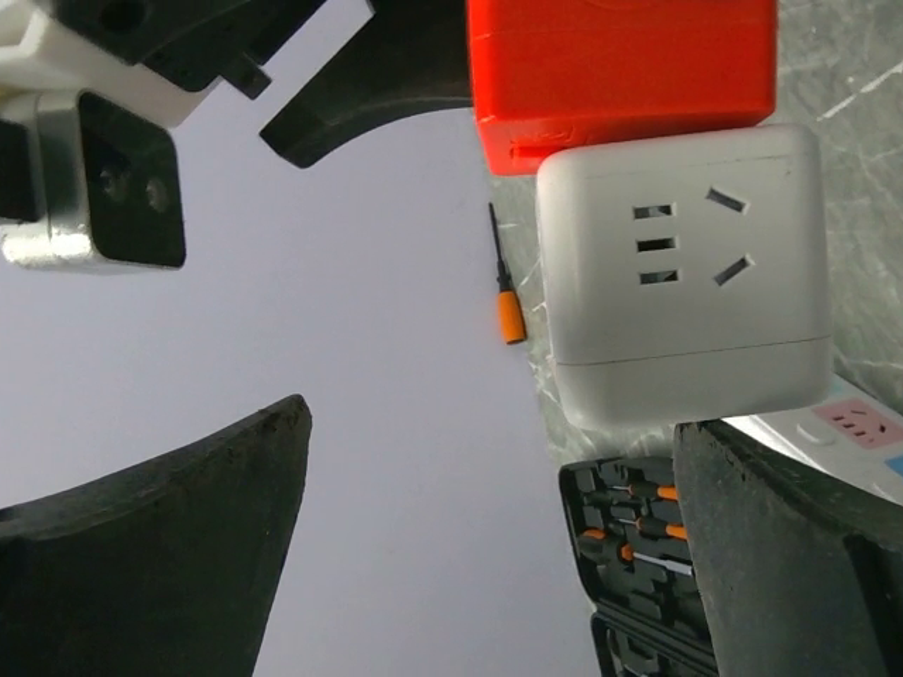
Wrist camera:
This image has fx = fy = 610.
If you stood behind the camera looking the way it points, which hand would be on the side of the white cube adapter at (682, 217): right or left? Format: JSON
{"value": "right"}
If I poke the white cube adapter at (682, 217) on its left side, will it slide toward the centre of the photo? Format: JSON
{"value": "no"}
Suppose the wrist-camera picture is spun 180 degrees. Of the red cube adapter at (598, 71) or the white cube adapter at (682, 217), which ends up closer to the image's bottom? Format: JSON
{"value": "the red cube adapter"}
